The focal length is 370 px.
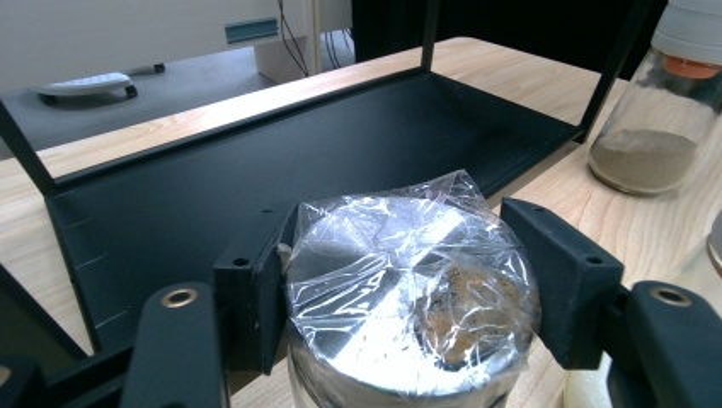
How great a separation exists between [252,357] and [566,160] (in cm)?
33.4

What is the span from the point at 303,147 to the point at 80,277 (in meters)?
0.174

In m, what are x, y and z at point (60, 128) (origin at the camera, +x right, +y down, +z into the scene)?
(-1.297, -0.328, 1.588)

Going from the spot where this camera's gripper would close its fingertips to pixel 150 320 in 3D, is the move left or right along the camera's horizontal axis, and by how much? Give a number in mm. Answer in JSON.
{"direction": "left", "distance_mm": 45}

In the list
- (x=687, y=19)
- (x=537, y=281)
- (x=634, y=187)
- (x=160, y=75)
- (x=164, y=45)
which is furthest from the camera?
(x=160, y=75)

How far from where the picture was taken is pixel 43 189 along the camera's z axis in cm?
25.0

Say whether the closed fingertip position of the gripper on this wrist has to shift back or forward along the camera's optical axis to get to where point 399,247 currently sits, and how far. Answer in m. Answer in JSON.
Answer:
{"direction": "back", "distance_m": 0.042}

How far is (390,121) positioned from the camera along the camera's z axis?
345 mm

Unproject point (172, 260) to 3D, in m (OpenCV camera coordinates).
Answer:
(-0.107, 0.033, 0.210)

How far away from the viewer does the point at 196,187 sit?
0.262m

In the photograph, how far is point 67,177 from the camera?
0.260 metres

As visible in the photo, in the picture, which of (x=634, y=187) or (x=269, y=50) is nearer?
(x=634, y=187)

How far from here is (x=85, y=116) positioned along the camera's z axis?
1685mm

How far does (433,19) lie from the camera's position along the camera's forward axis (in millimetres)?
375

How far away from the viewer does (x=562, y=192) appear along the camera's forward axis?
11.52 inches

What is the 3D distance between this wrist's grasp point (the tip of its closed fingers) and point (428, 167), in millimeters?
185

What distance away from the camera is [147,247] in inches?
8.59

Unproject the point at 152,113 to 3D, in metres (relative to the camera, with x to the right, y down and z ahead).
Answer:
(-0.988, -0.434, 1.753)

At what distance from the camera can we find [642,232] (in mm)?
259

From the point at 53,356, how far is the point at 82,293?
121 mm

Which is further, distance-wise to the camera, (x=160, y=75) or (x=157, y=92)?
(x=160, y=75)

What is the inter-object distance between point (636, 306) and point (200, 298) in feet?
0.246

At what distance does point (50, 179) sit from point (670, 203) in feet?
1.493

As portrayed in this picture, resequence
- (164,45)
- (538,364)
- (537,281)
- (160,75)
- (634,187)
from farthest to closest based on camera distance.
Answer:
(160,75) → (164,45) → (634,187) → (538,364) → (537,281)

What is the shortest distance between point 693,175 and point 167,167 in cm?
43.2

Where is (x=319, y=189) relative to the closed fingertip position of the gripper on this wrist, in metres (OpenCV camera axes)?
(-0.039, -0.017, 0.151)
